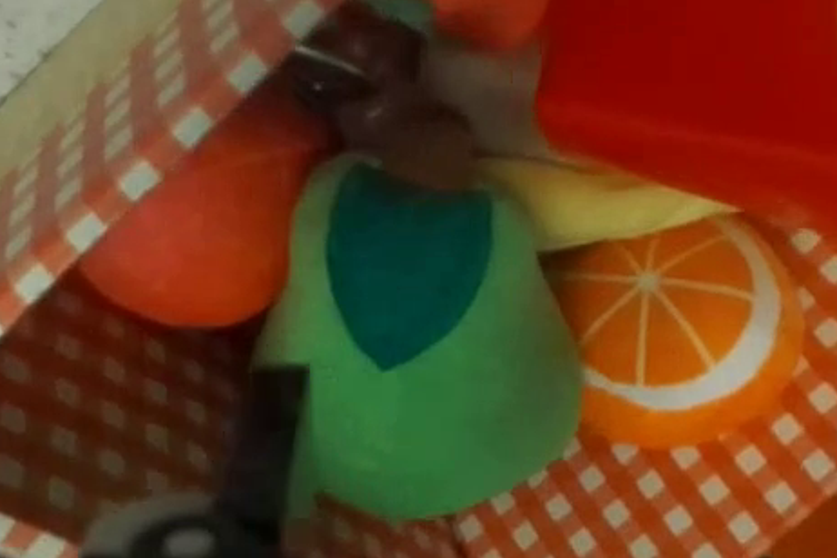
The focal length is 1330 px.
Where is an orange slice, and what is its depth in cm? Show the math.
Position in the image: (682, 294)
Opposite edges: (661, 231), (709, 441)
Size in the image = √((709 − 661)² + (441 − 231)²) = 215 px
Real size ≈ 4.6 cm
Distance = focal length × real size / size in the image = 1330 × 4.6 / 215 = 28.5 cm
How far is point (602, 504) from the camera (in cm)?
31.2
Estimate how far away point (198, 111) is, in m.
0.179
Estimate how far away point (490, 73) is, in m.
0.260
